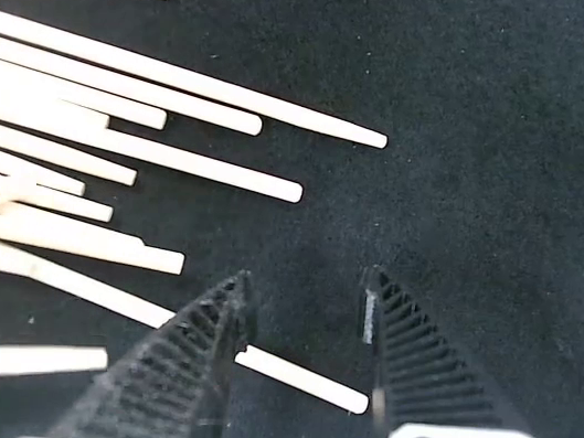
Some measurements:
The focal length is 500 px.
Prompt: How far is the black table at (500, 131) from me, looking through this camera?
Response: From the viewpoint of this photo, the black table at (500, 131) is 16.6 centimetres away.

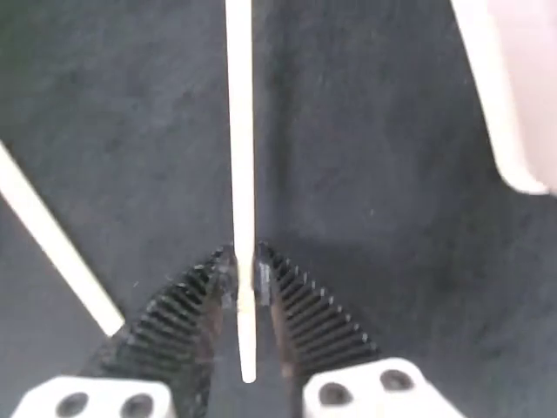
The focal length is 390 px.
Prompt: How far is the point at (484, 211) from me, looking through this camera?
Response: From the viewpoint of this photo, the point at (484, 211) is 14.3 centimetres away.

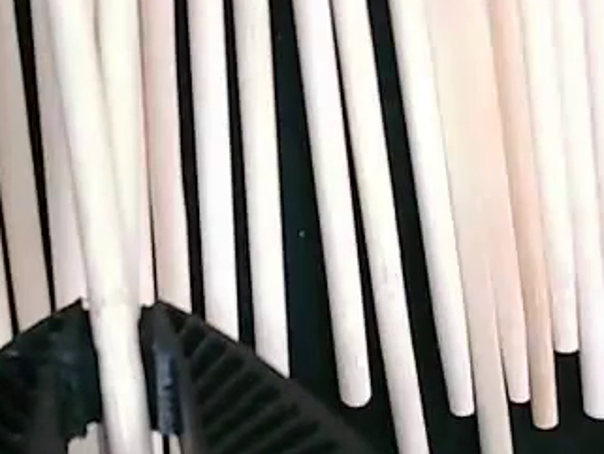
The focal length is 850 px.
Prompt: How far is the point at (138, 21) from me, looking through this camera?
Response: From the viewpoint of this photo, the point at (138, 21) is 13.5 centimetres away.

